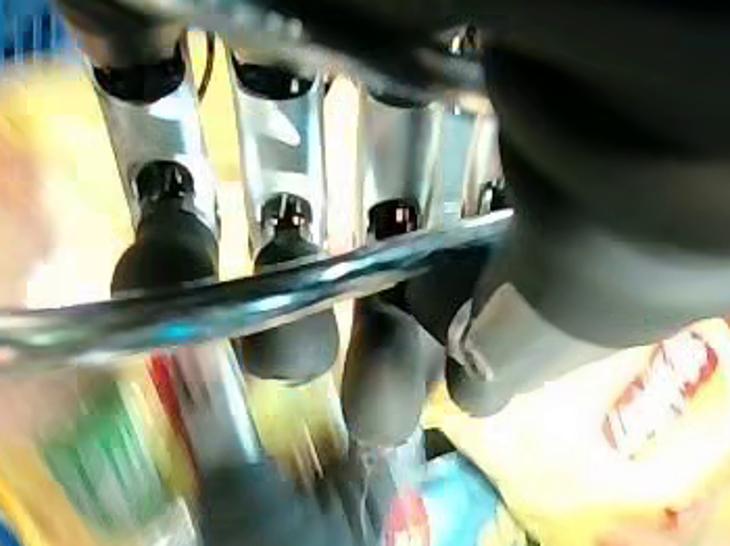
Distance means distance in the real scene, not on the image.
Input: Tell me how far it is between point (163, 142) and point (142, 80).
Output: 1.2cm
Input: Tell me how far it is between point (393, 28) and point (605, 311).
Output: 4.2cm
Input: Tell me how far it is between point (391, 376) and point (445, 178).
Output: 3.9cm
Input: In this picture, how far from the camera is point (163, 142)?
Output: 12.3cm
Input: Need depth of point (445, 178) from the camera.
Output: 13.0cm
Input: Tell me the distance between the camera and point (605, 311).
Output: 8.0cm
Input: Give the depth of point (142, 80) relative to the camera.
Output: 11.5cm
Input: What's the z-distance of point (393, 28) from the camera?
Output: 8.5cm
